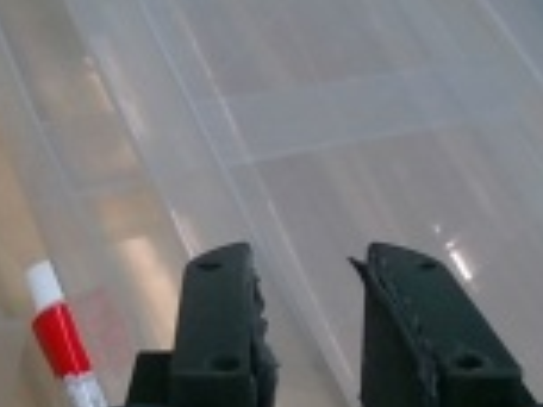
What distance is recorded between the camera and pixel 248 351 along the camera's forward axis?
0.081 metres

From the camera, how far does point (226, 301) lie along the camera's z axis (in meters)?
0.093

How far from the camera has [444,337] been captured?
84 millimetres

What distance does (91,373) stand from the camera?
0.250 m
